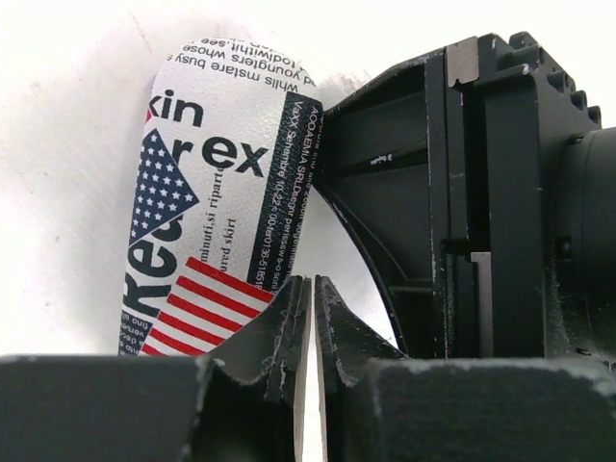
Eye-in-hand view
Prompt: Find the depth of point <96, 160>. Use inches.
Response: 6.8 inches

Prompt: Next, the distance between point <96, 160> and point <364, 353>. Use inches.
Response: 5.7 inches

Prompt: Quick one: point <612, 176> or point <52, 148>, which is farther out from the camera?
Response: point <52, 148>

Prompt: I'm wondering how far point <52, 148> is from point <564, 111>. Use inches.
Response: 7.0 inches

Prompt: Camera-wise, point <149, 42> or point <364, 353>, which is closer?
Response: point <364, 353>

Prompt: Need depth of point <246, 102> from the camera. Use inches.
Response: 5.7 inches

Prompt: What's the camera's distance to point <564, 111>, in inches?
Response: 3.8 inches

